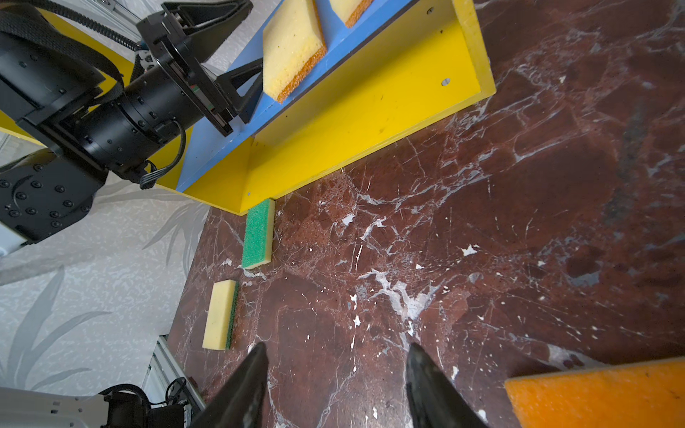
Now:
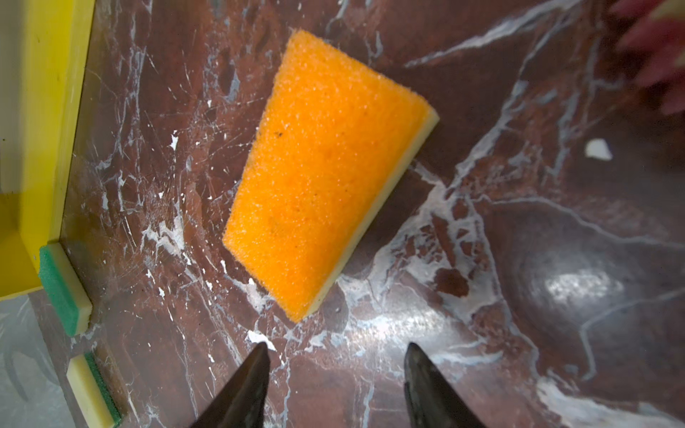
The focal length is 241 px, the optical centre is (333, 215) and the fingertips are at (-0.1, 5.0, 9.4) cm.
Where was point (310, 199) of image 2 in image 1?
out of view
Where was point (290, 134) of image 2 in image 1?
out of view
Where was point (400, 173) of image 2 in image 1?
out of view
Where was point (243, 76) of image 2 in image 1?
[608, 282]
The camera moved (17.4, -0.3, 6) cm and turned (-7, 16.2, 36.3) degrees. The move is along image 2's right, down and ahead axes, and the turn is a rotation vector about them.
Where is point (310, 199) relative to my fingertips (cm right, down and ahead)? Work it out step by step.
In image 1: out of view, so can't triangulate
Depth by eye ≈ 11.3 cm
Right of the camera = (x - centre x) · depth / focal length = (310 - 333) · 11.3 / 241 = -1.1 cm
Down from the camera = (y - centre y) · depth / focal length = (199 - 215) · 11.3 / 241 = -0.8 cm
From the fingertips = (right, down, depth) - fingertips = (-1.1, -0.8, 11.3) - (-0.1, 5.0, 9.4) = (-1.0, -5.8, 1.9) cm
Between the fingers? no
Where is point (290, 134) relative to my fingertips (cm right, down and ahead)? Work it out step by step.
In image 1: out of view, so can't triangulate
Depth by eye ≈ 11.3 cm
Right of the camera ≈ -2.0 cm
Down from the camera ≈ -3.6 cm
From the fingertips = (right, down, depth) - fingertips = (-2.0, -3.6, 11.3) - (-0.1, 5.0, 9.4) = (-1.9, -8.6, 1.9) cm
Between the fingers? no
